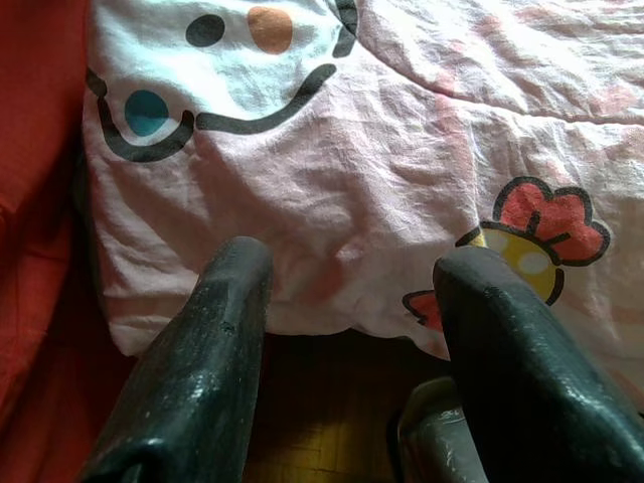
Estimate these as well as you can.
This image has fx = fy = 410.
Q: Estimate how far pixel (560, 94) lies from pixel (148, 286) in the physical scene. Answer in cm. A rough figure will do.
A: 26
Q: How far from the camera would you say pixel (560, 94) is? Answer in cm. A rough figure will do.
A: 21
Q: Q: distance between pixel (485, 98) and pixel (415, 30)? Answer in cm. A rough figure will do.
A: 6
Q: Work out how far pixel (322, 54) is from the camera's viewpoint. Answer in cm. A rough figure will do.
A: 23
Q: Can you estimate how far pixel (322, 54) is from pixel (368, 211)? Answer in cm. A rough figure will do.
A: 10
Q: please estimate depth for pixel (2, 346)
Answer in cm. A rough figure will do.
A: 23
